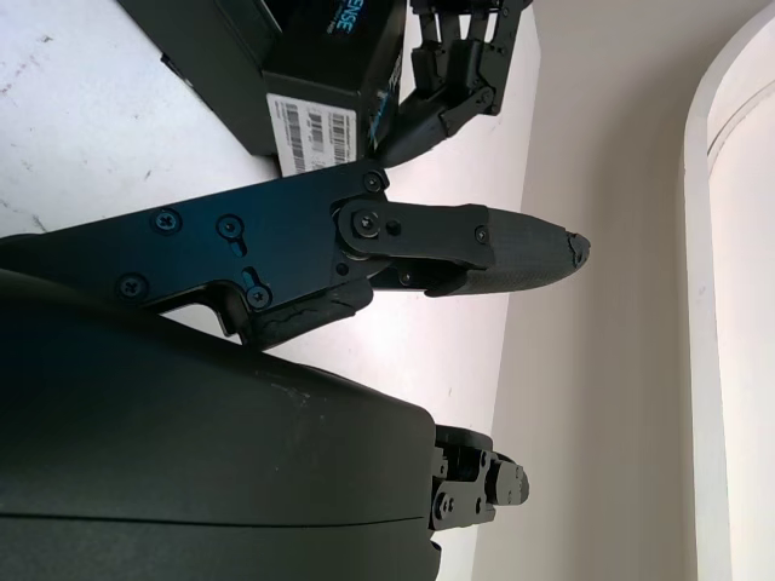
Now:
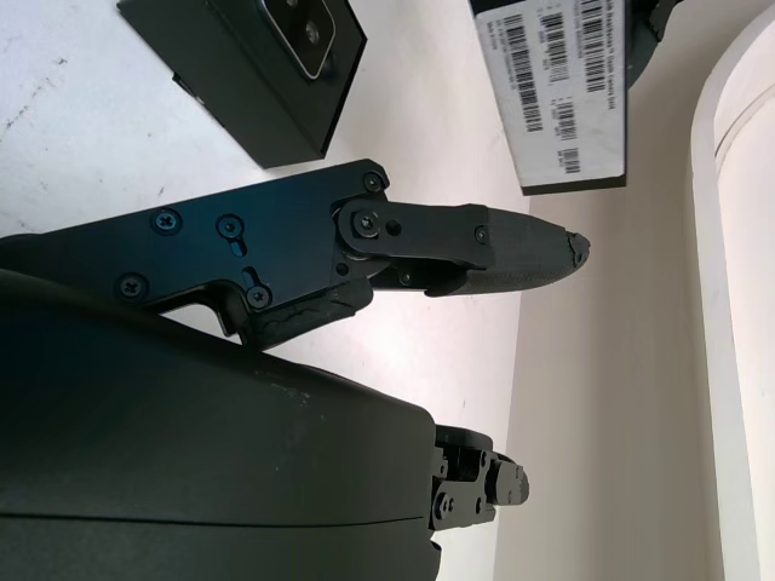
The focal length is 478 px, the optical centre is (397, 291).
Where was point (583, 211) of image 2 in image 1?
[575, 202]
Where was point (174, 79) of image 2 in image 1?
[163, 60]
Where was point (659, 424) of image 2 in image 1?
[641, 417]
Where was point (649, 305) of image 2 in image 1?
[637, 300]
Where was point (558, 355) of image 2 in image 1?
[546, 347]
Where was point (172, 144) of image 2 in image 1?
[159, 127]
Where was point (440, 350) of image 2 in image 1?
[427, 339]
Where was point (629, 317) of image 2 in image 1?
[616, 311]
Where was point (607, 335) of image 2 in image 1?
[594, 329]
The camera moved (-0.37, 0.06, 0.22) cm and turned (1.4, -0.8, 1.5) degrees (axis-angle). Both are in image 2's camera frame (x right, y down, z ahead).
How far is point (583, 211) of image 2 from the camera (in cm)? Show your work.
Same point in image 1: (575, 202)
Lens distortion: small
Without the rotation = (575, 202) rotated by (-1.4, 0.8, -1.5) degrees = (580, 209)
Parallax in x = 580 - 583 = -3 px, too small to triangulate
Depth ≈ 75.8 cm
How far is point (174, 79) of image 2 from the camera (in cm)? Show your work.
Same point in image 1: (163, 60)
Lens distortion: small
Without the rotation = (163, 60) rotated by (-1.4, 0.8, -1.5) degrees = (168, 82)
Parallax in x = 168 - 174 = -6 px, too small to triangulate
Depth ≈ 18.5 cm
